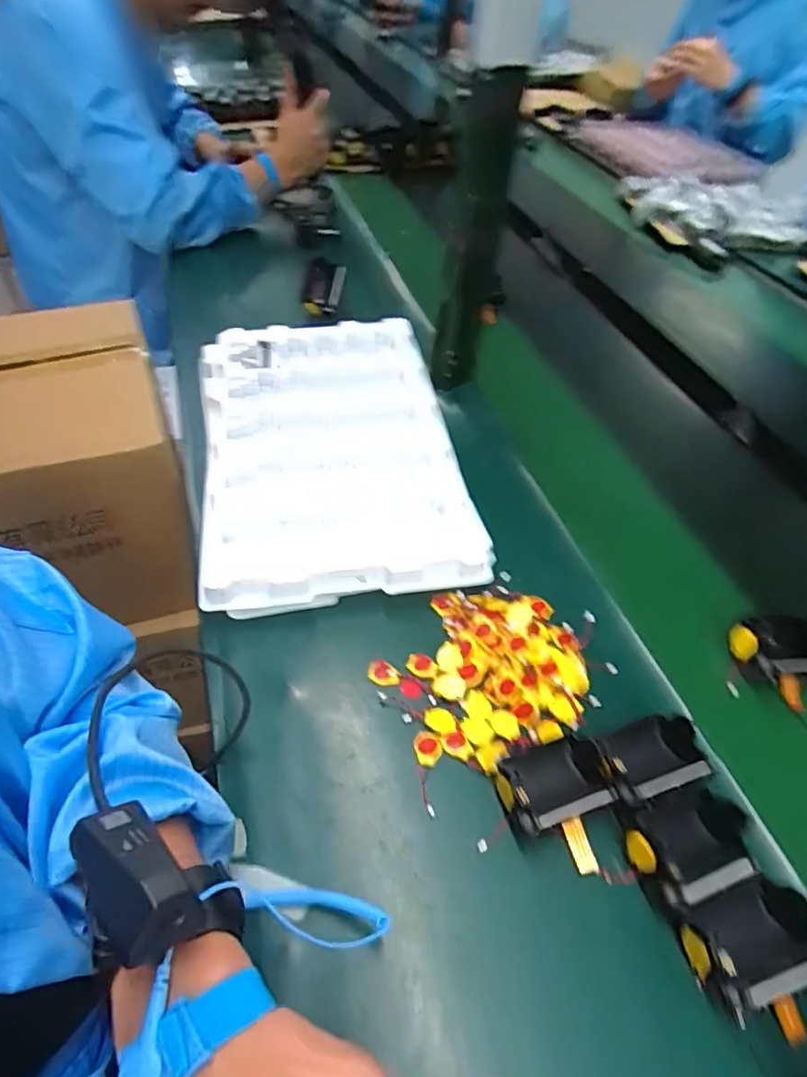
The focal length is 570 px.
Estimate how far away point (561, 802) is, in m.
0.375
